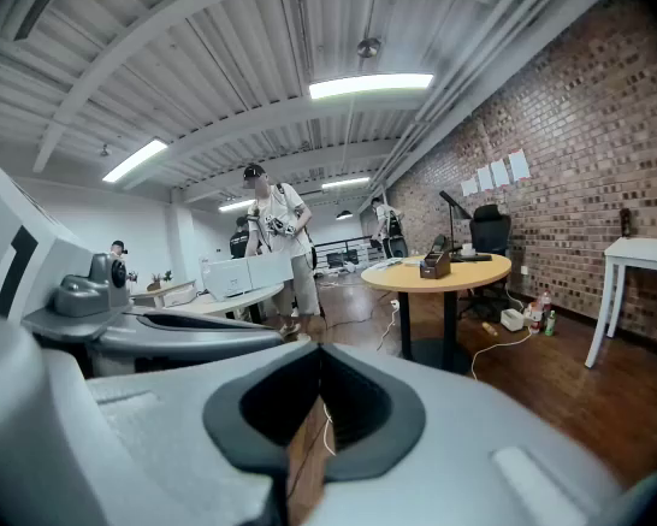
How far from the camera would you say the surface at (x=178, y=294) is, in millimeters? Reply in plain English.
Measured from the camera, the surface at (x=178, y=294) is 1199mm away.
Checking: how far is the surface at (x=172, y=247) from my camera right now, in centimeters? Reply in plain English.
Relative to the camera, the surface at (x=172, y=247) sits at a depth of 348.1cm.
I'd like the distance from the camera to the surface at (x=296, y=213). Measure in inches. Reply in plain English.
In this image, the depth of the surface at (x=296, y=213) is roughly 64.0in.
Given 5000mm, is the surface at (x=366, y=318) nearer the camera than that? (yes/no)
yes
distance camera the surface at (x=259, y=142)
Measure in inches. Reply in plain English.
The range from the camera to the surface at (x=259, y=142) is 107.8in.
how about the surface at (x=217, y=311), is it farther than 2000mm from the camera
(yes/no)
no
